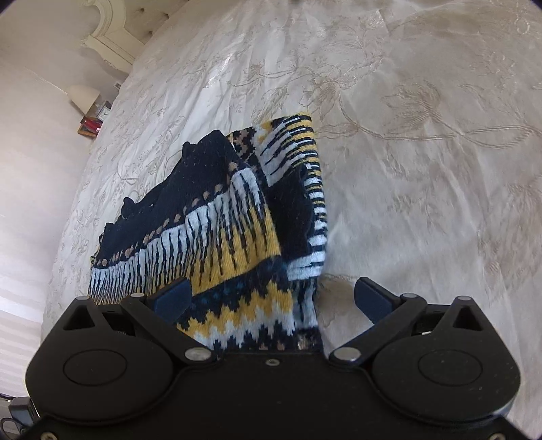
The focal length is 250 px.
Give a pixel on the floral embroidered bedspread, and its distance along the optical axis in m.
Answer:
[423,169], 0.131 m

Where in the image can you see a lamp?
(85, 96)

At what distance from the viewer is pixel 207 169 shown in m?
0.26

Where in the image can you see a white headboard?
(112,37)

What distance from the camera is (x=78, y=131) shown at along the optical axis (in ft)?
4.48

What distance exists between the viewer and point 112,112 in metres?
0.87

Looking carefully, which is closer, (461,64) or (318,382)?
(318,382)

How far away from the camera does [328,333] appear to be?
0.468 ft

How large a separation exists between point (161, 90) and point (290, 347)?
67.8 centimetres

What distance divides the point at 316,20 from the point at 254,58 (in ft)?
0.38

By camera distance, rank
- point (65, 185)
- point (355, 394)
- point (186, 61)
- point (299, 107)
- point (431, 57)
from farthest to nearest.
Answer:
1. point (65, 185)
2. point (186, 61)
3. point (299, 107)
4. point (431, 57)
5. point (355, 394)

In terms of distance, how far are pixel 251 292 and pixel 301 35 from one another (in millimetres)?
344

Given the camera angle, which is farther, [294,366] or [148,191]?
[148,191]

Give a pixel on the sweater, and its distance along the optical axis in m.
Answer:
(237, 230), 0.190 m

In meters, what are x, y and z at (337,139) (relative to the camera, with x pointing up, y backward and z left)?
(0.063, -0.181, -0.048)

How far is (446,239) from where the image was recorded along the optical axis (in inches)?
4.56

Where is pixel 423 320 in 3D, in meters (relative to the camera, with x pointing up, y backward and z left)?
(-0.035, -0.074, -0.053)

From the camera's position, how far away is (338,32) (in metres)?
0.24

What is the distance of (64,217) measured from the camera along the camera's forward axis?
122.4 cm

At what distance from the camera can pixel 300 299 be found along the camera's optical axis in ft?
0.51

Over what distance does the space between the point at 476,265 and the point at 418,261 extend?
0.117 ft
